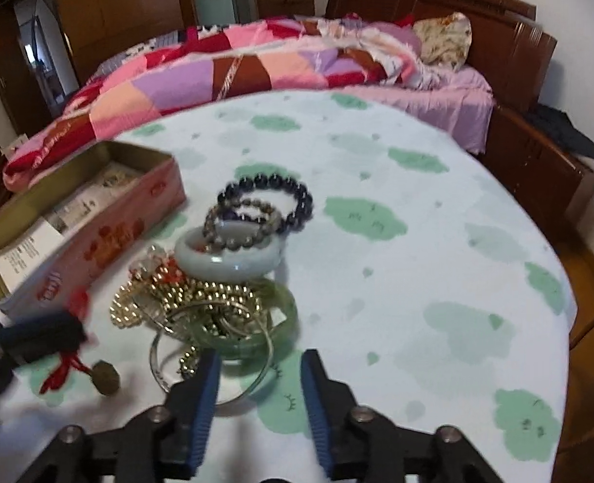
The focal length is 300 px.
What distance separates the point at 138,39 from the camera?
2.211 meters

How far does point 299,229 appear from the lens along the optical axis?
0.775 feet

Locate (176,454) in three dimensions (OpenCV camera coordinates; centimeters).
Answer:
(-2.9, 5.4, 5.7)

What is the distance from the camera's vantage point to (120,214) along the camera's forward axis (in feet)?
0.677

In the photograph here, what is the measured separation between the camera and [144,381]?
146 millimetres

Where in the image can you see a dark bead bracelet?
[265,183]

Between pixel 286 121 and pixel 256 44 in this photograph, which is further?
pixel 256 44

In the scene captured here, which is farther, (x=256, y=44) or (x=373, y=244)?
(x=256, y=44)

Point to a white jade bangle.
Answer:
(226, 256)

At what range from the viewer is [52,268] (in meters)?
0.158

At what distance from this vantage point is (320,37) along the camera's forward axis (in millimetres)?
1092

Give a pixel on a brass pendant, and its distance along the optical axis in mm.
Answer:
(106, 379), 132 mm

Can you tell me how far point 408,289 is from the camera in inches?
7.55

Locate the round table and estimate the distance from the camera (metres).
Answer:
(435, 252), 0.215 metres

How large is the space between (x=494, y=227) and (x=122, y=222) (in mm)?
323

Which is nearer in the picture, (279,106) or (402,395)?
(402,395)

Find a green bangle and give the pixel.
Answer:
[282,316]

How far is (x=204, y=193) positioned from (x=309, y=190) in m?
0.100

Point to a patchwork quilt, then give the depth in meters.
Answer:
(241,71), 0.819 meters

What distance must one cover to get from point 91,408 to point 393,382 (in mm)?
181

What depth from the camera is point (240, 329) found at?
15.3 centimetres

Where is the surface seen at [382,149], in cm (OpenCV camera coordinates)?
(9.8, -10.5, 31.8)

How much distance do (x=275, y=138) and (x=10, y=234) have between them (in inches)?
12.93
